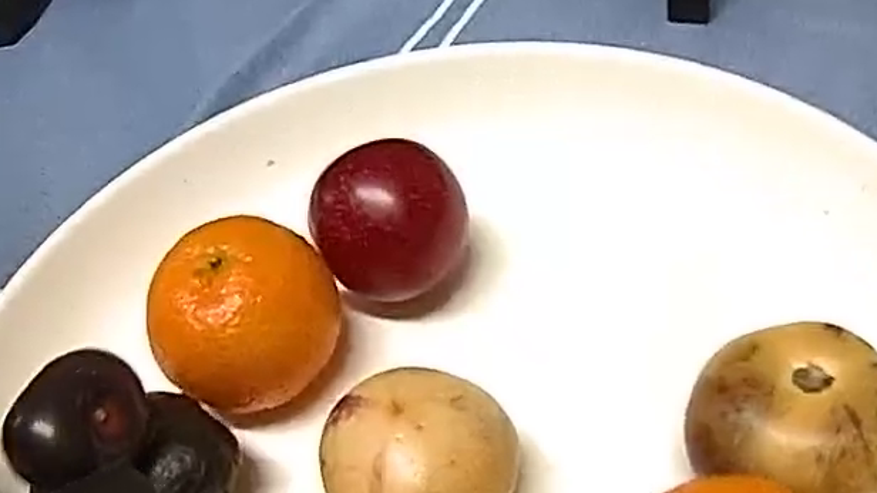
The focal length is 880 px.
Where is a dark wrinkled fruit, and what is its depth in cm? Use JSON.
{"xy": [80, 418], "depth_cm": 15.1}
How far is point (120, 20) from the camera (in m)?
0.358
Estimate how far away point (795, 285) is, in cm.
20.7
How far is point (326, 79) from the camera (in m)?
0.243
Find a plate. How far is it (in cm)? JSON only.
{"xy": [657, 205], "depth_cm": 22.8}
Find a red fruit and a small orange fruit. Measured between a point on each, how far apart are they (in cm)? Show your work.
Red fruit: pixel (389, 218), depth ≈ 20.0 cm
Small orange fruit: pixel (247, 321), depth ≈ 18.2 cm
Difference across the image ≈ 3.8 cm
Depth difference = 20.0 − 18.2 = 1.8 cm
Distance = √(difference across the image² + depth difference²) = √(3.8² + 1.8²) = 4.2 cm
